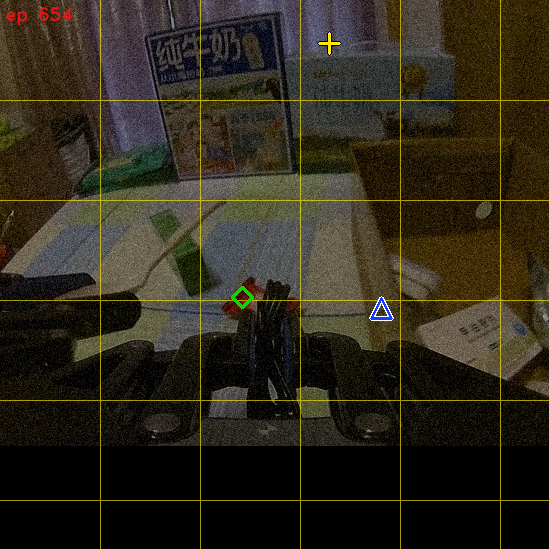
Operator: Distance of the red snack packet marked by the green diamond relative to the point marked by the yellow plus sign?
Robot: approximately 50.3 in
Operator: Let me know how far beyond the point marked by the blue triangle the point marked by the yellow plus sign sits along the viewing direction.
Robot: approximately 43.1 in
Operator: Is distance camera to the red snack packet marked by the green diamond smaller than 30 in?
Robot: yes
